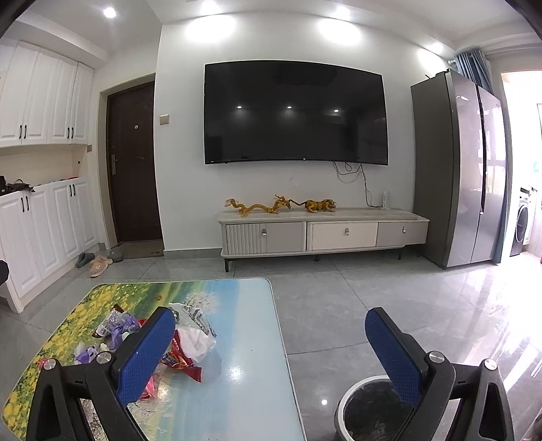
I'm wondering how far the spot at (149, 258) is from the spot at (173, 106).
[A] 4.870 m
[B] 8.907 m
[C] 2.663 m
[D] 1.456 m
[D]
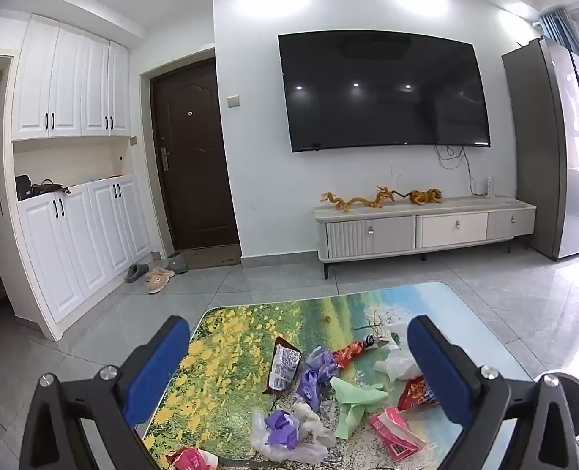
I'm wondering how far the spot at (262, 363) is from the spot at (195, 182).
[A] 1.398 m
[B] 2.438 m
[B]
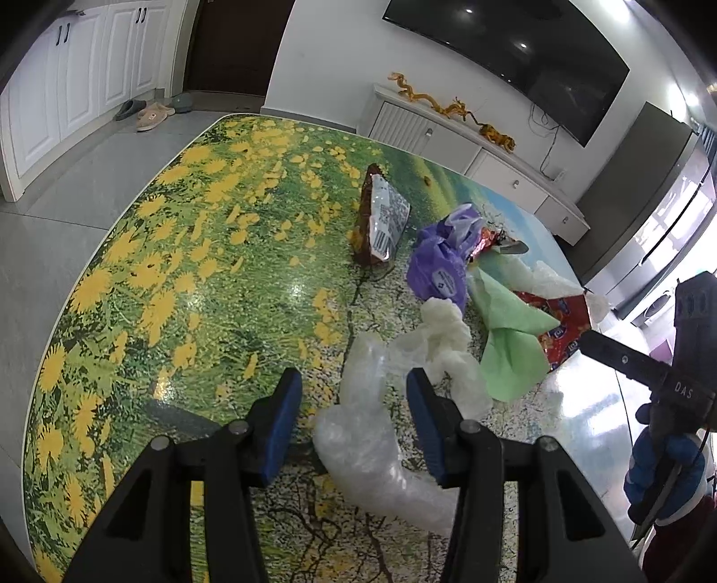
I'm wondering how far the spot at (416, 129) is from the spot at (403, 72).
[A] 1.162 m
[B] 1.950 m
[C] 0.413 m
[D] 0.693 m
[C]
